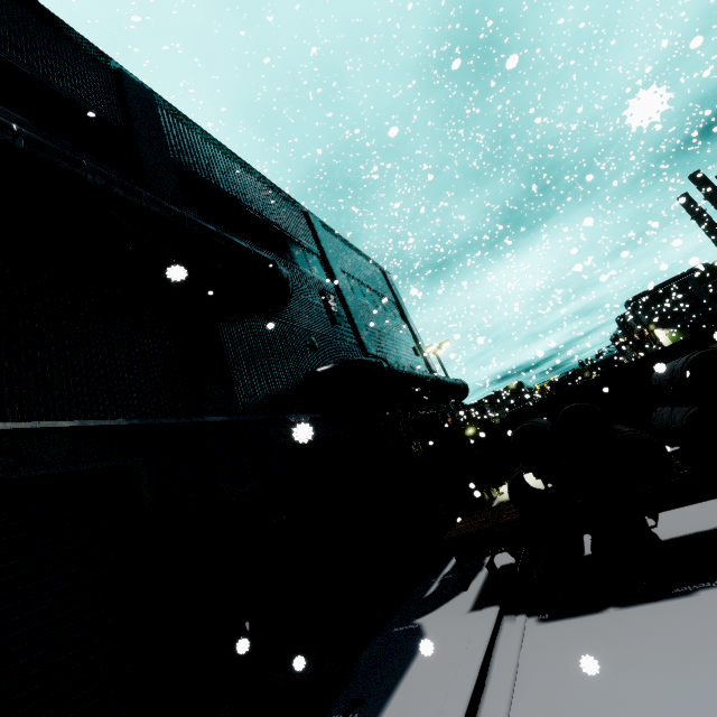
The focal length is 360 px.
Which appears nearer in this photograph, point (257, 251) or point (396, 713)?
point (396, 713)

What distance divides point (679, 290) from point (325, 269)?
73895 millimetres

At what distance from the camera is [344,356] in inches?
494

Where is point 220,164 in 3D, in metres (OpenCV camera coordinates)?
(-4.61, -6.48, 11.95)

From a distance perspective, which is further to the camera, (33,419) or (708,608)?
(708,608)

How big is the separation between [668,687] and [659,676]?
0.20 metres

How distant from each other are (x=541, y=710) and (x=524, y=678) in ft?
2.35

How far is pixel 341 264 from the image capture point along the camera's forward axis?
56.4ft

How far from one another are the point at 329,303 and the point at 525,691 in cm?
1118

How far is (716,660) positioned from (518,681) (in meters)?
2.32

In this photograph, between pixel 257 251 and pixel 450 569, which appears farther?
pixel 450 569

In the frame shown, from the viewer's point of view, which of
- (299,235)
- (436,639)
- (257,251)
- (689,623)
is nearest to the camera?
(689,623)

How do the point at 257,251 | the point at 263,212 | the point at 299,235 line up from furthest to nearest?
the point at 299,235 → the point at 263,212 → the point at 257,251

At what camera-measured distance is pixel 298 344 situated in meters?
10.4

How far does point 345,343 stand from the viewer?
13.2 meters

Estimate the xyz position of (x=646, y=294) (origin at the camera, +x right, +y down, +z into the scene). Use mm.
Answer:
(52053, -11624, 64688)

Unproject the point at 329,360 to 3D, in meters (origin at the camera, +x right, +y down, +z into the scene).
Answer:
(-0.92, 0.05, 11.54)

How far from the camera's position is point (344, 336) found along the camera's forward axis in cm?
1339

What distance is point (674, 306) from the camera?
204ft

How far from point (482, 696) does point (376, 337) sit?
41.8 ft

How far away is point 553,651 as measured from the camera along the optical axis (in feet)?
17.5

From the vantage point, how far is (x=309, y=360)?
10.5 metres

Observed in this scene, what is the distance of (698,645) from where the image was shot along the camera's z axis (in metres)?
4.34
